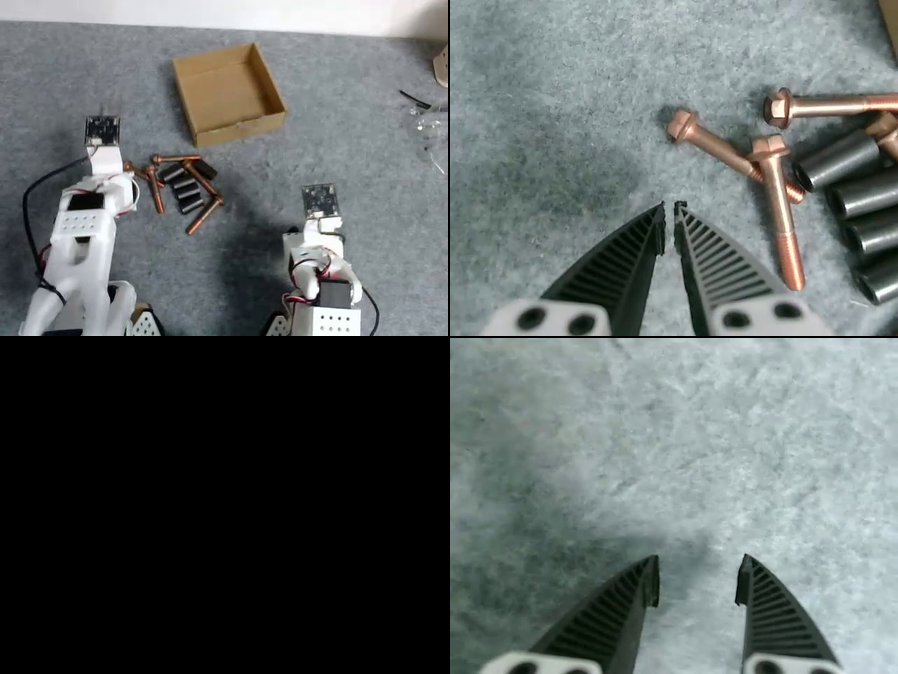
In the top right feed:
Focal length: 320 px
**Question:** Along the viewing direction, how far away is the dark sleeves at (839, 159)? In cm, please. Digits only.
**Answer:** 14.0

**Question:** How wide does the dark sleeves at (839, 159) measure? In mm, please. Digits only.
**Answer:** 15

